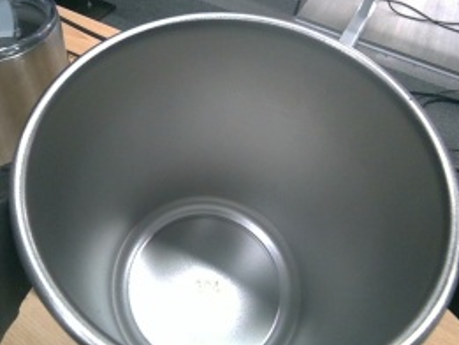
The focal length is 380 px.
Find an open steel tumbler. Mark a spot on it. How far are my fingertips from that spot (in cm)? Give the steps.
Where the fingertips would meet: pixel (219, 171), depth ~ 11.2 cm
Open steel tumbler: pixel (231, 203), depth ~ 12.2 cm
Forward = object depth - fingertip depth = 12.2 - 11.2 = 1.0 cm
Right of the fingertips ~ 0.5 cm
Down from the fingertips ~ 1.1 cm
Total distance = sqrt(forward**2 + right**2 + down**2) = sqrt(1.0**2 + 0.5**2 + 1.1**2) = 1.6 cm
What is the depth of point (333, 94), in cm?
8.9
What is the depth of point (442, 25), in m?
1.761
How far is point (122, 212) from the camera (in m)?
0.104
